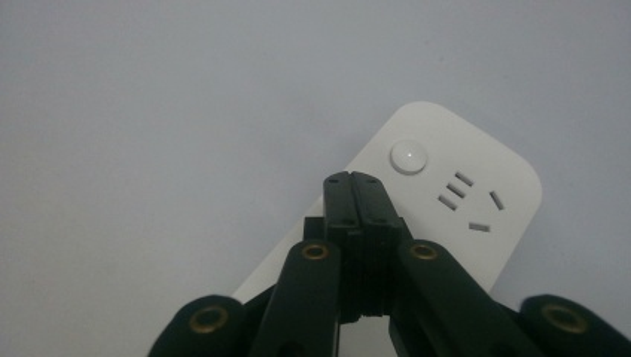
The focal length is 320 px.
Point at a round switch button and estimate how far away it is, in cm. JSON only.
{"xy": [408, 153], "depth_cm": 12.7}
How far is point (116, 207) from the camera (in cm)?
15.1
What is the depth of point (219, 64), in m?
0.18
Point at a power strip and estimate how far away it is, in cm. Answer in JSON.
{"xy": [463, 186], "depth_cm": 12.4}
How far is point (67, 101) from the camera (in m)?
0.17
